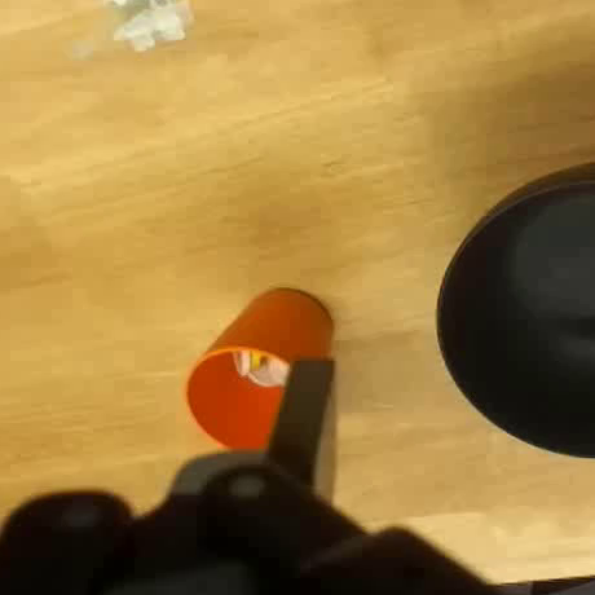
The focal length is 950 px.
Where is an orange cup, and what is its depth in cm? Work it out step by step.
Position in the image: (280, 331)
Endpoints: (210, 434), (308, 293)
Span in pixels = √((308 - 210)² + (434 - 293)²) = 172 px
True span ≈ 10.2 cm
Distance = focal length · true span / span in pixels = 950 · 10.2 / 172 = 56.3 cm
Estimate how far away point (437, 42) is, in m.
0.49
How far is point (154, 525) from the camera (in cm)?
11.5
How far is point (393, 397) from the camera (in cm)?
61.5
